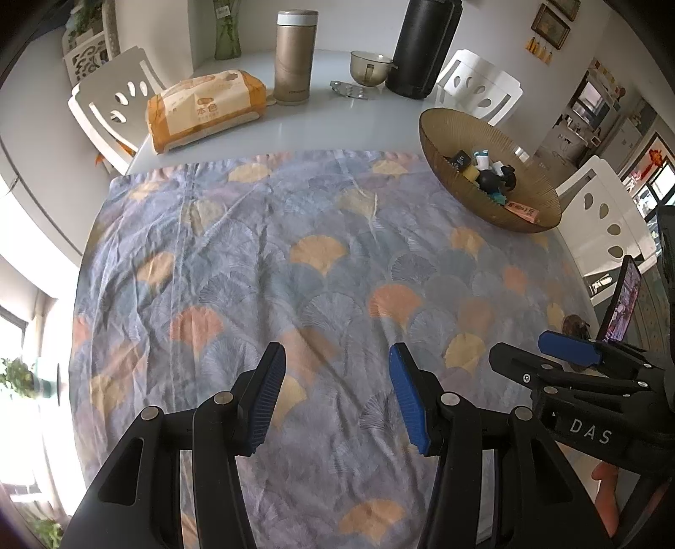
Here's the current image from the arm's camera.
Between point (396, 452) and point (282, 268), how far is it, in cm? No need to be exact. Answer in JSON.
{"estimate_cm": 20}
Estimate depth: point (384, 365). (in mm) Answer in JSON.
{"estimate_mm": 218}
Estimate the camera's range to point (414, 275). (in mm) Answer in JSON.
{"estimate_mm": 264}
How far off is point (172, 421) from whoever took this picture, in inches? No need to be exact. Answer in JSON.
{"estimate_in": 3}
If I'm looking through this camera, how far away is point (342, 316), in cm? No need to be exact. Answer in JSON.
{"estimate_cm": 23}
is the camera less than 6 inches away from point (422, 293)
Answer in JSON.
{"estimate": false}
